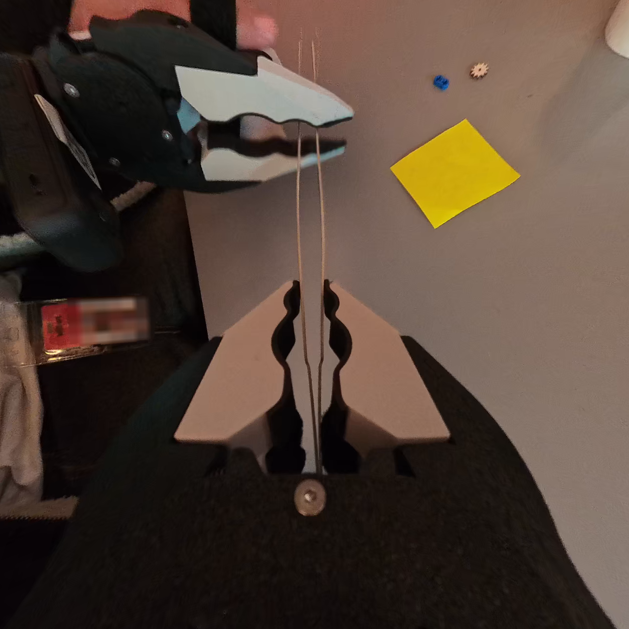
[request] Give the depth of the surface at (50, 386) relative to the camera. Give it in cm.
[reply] 28.1cm
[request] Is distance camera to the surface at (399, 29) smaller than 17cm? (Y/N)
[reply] N
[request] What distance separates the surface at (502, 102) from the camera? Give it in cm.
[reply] 24.0cm
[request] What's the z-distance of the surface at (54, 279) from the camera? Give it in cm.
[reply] 33.1cm
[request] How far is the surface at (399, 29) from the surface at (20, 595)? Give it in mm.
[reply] 592mm
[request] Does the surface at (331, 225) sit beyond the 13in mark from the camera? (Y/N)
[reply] N
